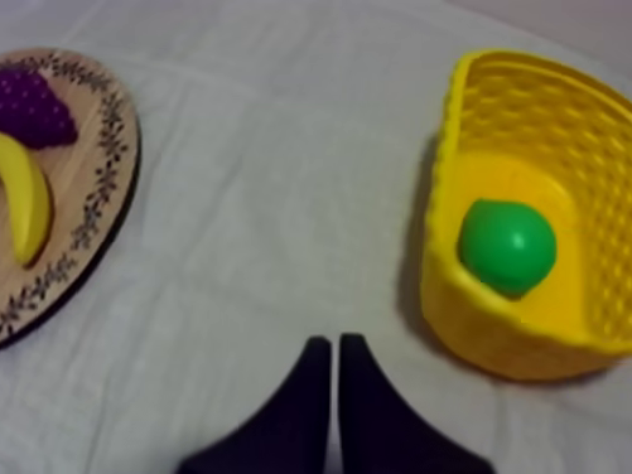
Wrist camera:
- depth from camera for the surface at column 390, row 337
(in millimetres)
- 304 mm
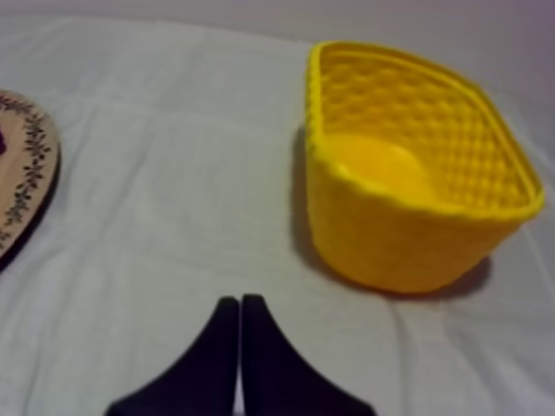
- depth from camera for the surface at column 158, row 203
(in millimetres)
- 334 mm
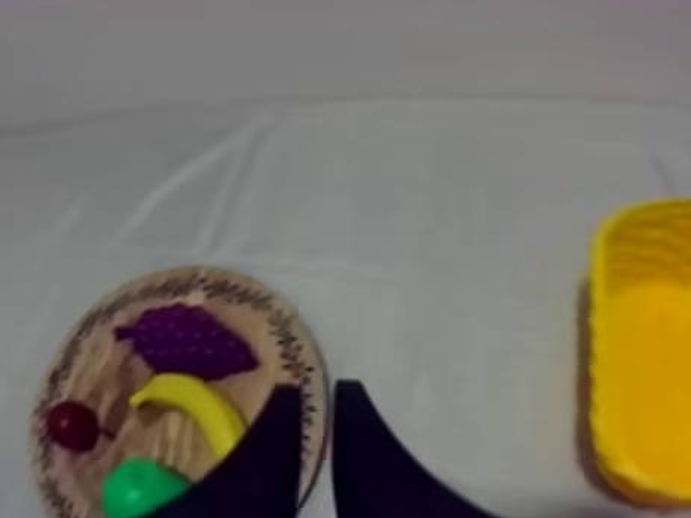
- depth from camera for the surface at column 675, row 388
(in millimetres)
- 399 mm
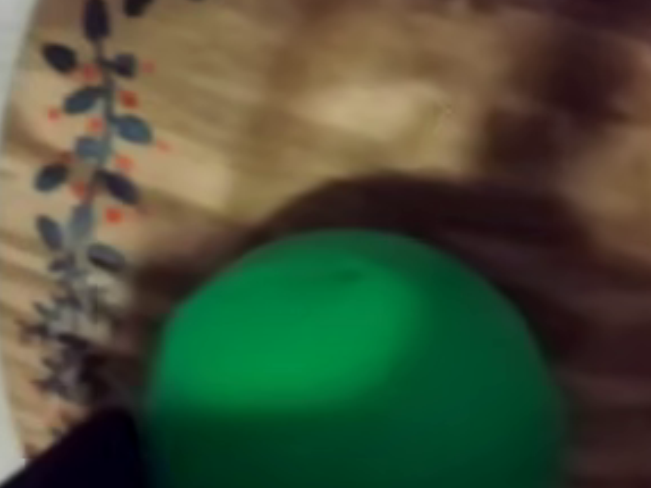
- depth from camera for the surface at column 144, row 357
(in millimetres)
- 164 mm
